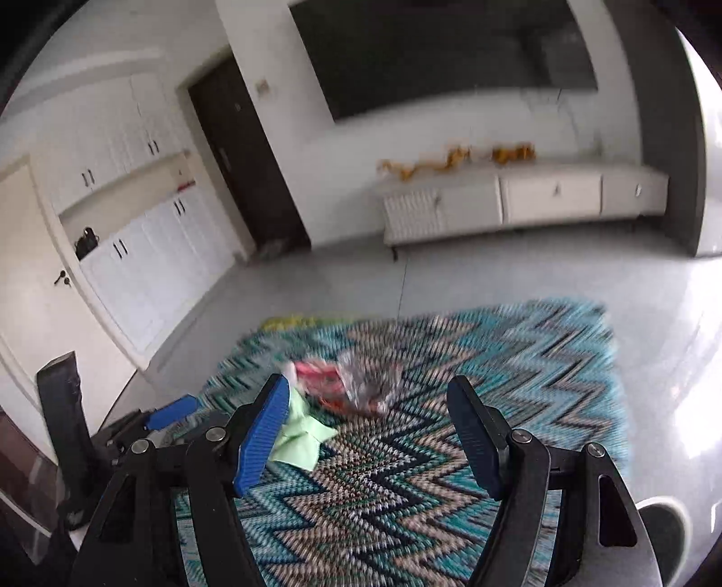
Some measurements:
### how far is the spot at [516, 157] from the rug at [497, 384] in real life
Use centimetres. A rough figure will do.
Around 137 centimetres

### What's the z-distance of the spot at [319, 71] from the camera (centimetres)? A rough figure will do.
Around 106 centimetres

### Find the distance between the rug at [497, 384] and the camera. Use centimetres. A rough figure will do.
Around 26 centimetres

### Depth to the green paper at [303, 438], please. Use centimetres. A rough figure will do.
Around 26 centimetres

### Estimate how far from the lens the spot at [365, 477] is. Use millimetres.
Around 229 millimetres

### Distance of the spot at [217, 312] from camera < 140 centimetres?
No

